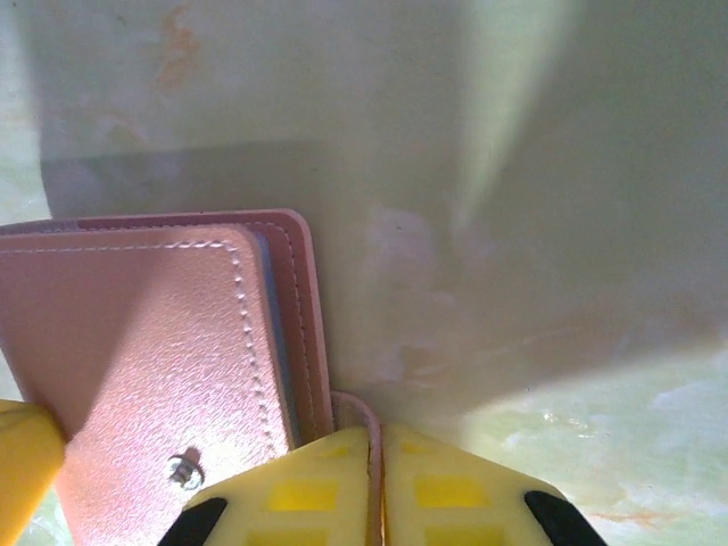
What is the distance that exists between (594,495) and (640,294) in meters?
0.04

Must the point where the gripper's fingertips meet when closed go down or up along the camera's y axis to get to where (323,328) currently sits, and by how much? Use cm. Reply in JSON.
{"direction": "up", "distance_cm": 2.5}

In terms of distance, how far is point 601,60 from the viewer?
6.7 centimetres

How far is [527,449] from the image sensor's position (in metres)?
0.09

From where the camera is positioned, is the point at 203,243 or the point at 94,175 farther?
the point at 94,175

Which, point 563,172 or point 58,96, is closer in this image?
point 563,172

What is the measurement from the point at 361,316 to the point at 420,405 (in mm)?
23

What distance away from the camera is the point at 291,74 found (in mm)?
80

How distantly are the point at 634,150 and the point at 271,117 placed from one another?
6.3cm

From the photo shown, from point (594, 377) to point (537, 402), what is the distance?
1.2 cm

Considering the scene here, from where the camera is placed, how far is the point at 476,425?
0.09 metres

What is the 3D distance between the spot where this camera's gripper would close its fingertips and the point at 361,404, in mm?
9

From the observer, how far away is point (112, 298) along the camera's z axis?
84 millimetres

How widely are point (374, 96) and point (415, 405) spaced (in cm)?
6.2

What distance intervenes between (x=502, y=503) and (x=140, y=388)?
0.07m

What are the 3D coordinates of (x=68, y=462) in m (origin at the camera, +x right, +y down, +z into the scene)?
(-0.072, 0.045, 0.106)

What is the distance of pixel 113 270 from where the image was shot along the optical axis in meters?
0.08

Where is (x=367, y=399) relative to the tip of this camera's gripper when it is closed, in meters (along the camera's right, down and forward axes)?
(-0.002, -0.009, 0.005)

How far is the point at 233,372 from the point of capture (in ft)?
0.27

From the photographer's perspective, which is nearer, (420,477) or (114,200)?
(420,477)

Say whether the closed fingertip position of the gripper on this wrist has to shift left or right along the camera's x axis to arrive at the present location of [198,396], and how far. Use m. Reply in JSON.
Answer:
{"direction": "left", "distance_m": 0.035}

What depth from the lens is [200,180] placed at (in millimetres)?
92

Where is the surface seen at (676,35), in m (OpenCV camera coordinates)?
(0.045, -0.034, 0.063)

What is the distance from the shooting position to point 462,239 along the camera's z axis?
0.266 feet

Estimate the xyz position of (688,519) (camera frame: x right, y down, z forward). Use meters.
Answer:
(0.063, 0.048, 0.086)
